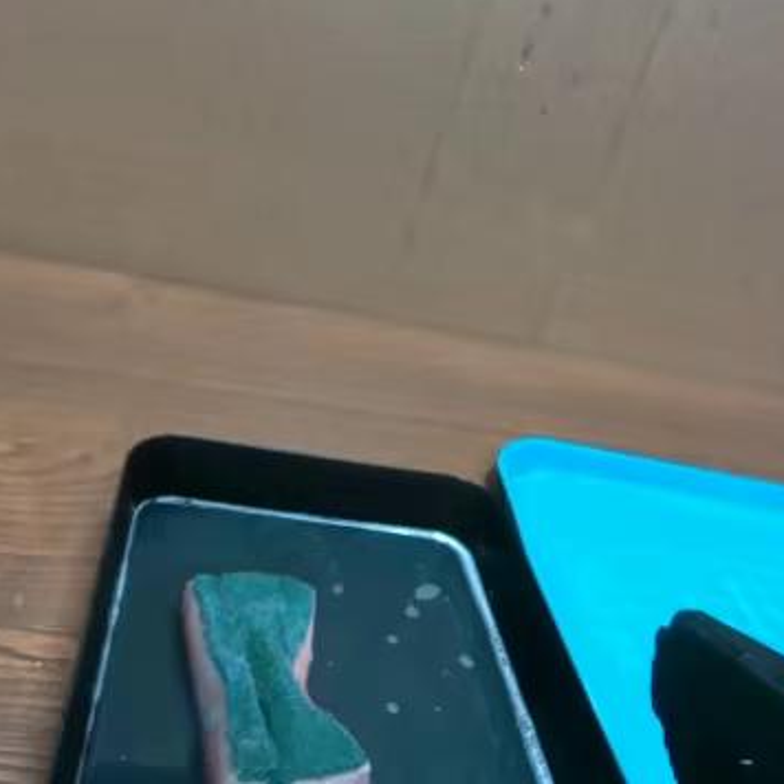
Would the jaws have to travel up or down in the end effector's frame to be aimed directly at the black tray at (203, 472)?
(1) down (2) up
(1) down

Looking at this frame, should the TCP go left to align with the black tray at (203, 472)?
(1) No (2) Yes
(2) Yes

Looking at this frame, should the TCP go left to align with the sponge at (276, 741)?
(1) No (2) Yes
(2) Yes

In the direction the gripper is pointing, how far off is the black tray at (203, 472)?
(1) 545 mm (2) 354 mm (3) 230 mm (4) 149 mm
(3) 230 mm

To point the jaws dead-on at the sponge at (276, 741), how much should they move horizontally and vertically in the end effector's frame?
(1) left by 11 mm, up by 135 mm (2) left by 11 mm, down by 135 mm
(2) left by 11 mm, down by 135 mm

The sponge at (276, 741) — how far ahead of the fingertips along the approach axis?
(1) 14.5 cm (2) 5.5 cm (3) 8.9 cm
(3) 8.9 cm

